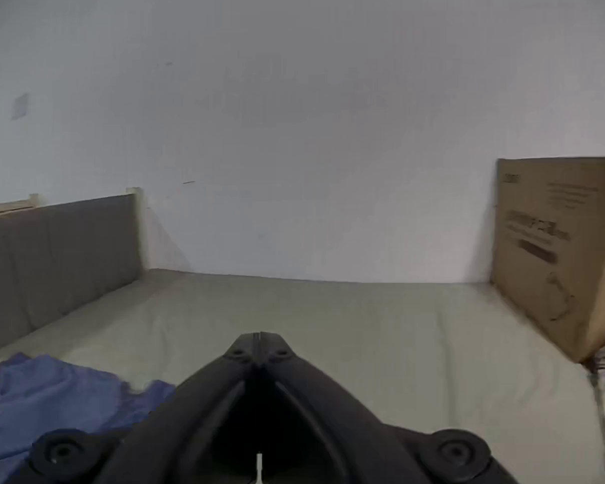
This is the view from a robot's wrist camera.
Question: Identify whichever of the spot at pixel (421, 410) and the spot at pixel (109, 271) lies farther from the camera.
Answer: The spot at pixel (109, 271).

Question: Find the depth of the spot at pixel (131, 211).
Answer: ~41.7 inches.

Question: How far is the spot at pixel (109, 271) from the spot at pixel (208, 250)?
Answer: ~16.5 inches.

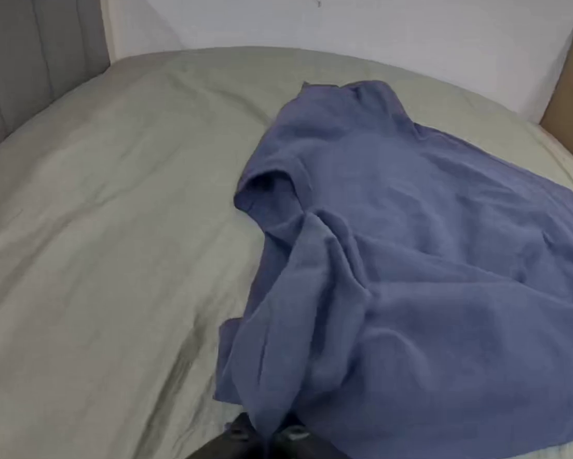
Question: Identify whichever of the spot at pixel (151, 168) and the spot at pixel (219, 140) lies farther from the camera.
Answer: The spot at pixel (219, 140).

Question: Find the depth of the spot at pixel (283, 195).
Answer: ~8.2 inches.

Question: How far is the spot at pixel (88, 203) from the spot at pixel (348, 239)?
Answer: ~7.9 inches.

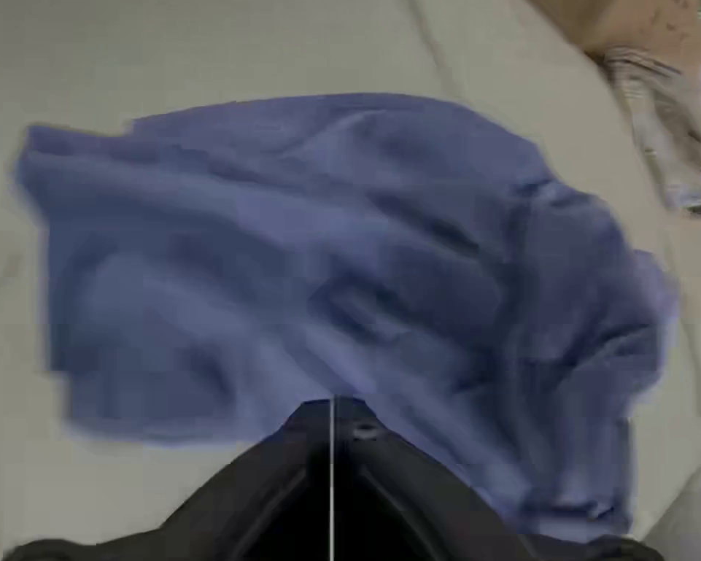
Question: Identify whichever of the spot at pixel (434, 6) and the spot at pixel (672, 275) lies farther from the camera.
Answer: The spot at pixel (434, 6).

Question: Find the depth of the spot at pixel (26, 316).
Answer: ~6.3 inches.

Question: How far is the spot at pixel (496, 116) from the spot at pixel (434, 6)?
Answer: ~8.4 inches.

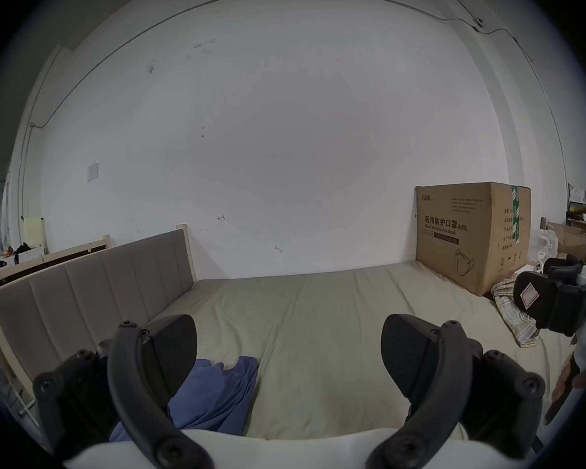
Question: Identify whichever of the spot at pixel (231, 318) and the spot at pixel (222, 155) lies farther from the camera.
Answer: The spot at pixel (222, 155).

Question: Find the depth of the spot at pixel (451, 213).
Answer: ~29.4 inches.

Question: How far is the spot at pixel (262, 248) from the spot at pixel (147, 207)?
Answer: ~34.8 inches.

